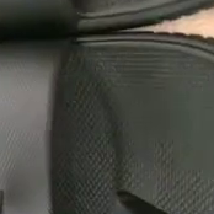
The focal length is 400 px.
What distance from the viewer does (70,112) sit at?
127 mm

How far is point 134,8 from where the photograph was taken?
125 millimetres

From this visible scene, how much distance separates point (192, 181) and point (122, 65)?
1.60 inches

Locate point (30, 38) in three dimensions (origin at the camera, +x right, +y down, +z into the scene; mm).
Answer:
(-25, -22, 129)

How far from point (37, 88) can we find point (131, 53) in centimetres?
3.1

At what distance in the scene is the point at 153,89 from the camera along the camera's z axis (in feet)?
0.414

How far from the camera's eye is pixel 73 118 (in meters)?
0.127

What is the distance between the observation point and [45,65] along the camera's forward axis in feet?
0.386

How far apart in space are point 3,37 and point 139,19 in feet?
0.143

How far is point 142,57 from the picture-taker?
0.126 metres

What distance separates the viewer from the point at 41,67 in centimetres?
11.8

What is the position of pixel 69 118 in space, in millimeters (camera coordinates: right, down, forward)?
(-12, 4, 127)

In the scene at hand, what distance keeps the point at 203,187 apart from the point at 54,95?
0.170 feet

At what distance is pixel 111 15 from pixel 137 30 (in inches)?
0.40

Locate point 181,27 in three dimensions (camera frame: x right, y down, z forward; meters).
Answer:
(0.023, -0.026, 0.143)

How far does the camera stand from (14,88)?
116 millimetres

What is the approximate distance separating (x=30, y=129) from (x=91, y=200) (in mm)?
33

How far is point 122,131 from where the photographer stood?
128 mm
